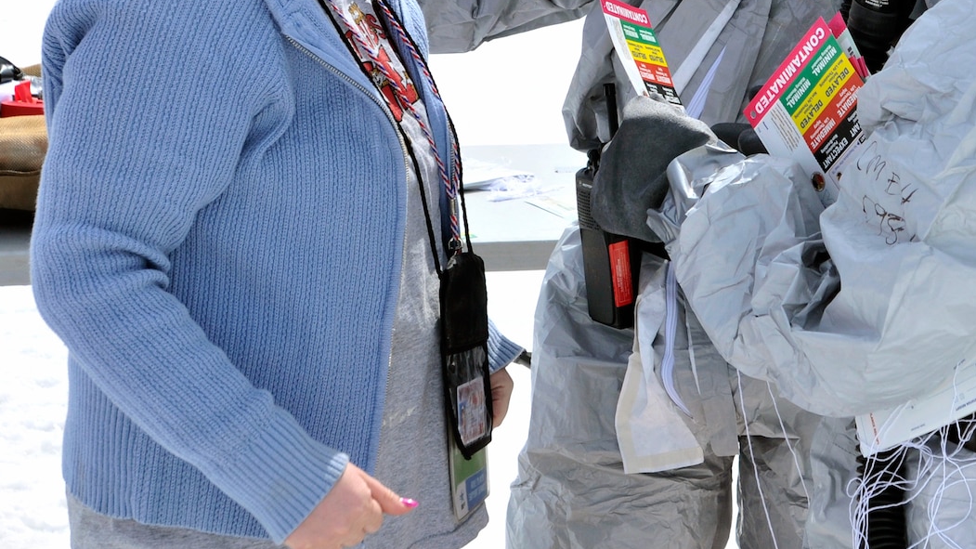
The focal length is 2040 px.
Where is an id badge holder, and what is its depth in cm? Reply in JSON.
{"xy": [465, 352], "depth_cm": 158.5}
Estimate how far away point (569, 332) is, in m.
1.888
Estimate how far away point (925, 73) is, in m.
1.449
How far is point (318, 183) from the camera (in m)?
1.446
